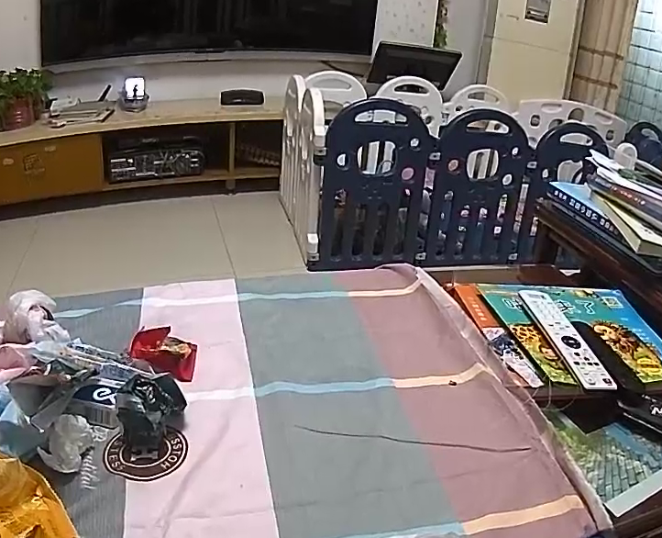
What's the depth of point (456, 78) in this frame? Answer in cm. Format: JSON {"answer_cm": 309.4}
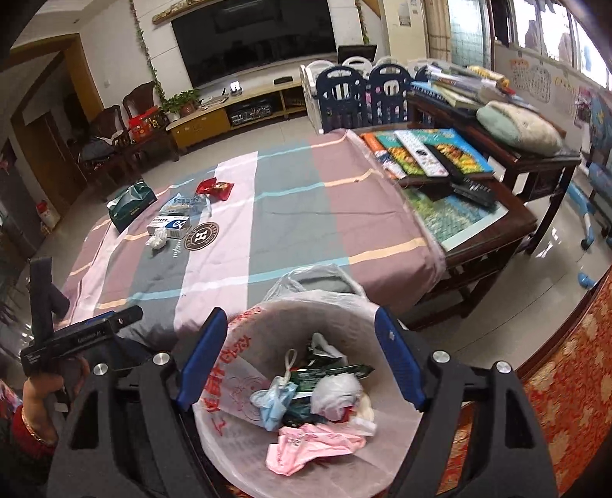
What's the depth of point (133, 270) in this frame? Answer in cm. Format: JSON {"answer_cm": 42.9}
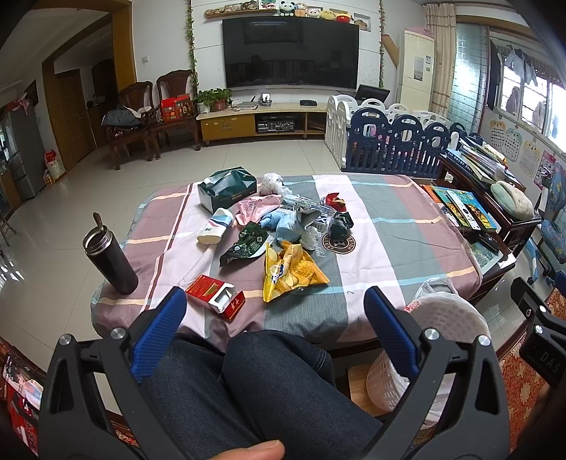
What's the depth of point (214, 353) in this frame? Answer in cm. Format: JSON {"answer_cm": 32.0}
